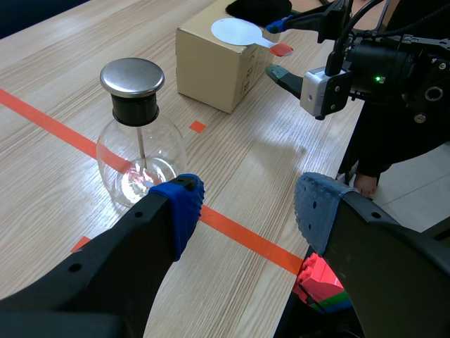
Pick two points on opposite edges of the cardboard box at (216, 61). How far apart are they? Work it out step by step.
Real size ≈ 13.0 cm
Endpoints: (187, 22), (243, 97)
Size in the image = √((243 − 187)² + (97 − 22)²) = 94 px
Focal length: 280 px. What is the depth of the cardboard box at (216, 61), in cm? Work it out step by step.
Depth = focal length × real size / size in the image = 280 × 13.0 / 94 = 38.7 cm
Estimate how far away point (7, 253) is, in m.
0.270
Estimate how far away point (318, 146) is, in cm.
40.7
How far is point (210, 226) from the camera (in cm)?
31.4
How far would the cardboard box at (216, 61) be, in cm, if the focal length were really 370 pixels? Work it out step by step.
Depth = focal length × real size / size in the image = 370 × 13.0 / 94 = 51.2 cm
